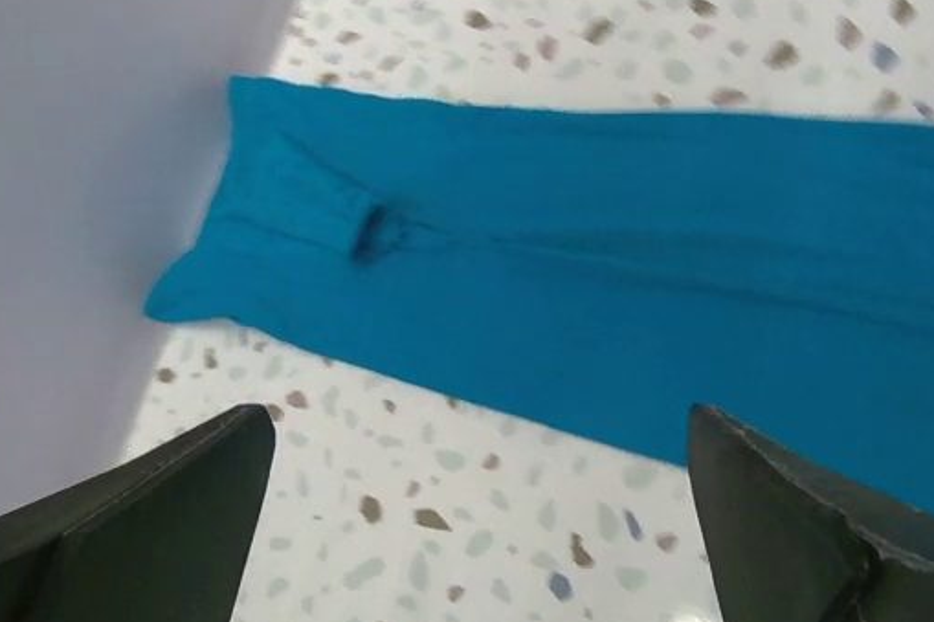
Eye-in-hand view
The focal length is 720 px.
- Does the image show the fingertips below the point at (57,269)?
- Yes.
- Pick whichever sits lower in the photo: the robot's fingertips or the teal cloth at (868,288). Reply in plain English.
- The robot's fingertips are lower in the photo.
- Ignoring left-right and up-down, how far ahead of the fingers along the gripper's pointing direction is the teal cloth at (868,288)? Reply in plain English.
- Looks like 0.174 meters.
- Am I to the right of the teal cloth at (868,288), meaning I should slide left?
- No.
